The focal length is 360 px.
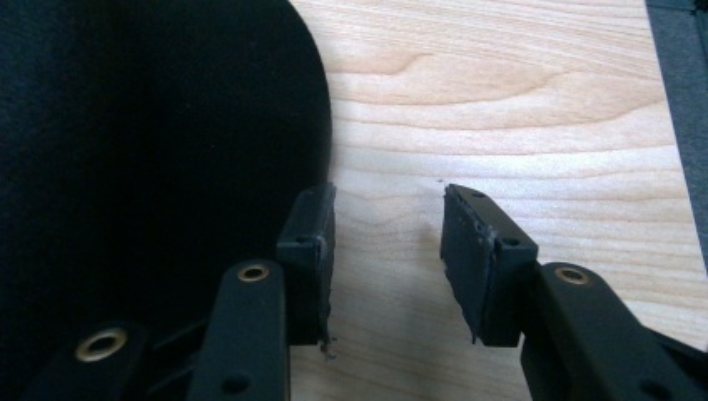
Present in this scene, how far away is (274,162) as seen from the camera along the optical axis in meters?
0.109

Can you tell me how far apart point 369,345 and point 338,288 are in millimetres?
19

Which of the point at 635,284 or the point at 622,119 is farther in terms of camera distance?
the point at 622,119

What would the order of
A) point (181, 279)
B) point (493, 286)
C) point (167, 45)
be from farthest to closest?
point (167, 45)
point (181, 279)
point (493, 286)

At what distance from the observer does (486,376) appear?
0.333 feet

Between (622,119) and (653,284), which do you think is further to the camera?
(622,119)

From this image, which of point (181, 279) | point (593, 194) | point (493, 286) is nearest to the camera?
point (493, 286)

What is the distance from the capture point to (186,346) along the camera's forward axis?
64 mm

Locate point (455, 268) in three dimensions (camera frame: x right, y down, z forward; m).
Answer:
(0.025, 0.016, 0.088)

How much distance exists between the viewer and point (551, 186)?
0.407 ft

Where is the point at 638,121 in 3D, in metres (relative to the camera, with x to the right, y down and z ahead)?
(0.106, -0.029, 0.134)

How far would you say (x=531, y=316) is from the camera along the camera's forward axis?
2.66 inches

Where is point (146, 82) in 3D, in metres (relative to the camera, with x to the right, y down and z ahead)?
(-0.079, -0.045, 0.138)

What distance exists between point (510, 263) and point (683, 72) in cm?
14.2

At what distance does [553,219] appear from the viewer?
0.119 metres

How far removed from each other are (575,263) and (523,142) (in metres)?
0.045

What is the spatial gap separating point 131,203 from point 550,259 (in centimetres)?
12.8

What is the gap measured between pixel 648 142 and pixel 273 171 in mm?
133

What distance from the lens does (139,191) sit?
104 millimetres

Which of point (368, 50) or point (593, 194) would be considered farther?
point (368, 50)

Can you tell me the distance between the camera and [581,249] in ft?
0.378

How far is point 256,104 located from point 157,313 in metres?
0.070

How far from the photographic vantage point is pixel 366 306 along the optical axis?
109 millimetres
